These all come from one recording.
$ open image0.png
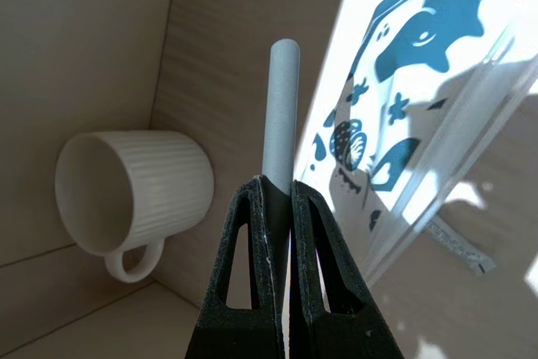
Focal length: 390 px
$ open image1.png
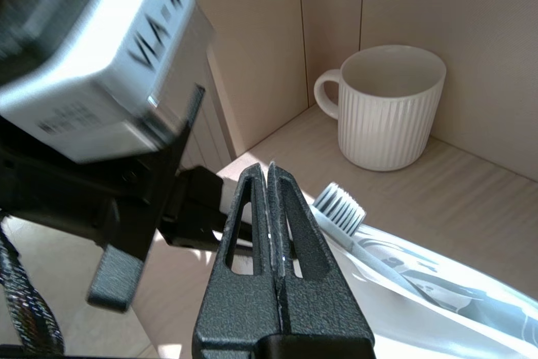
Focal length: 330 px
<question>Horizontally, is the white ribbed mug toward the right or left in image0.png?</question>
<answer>left</answer>
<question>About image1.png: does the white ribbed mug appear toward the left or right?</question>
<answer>right</answer>
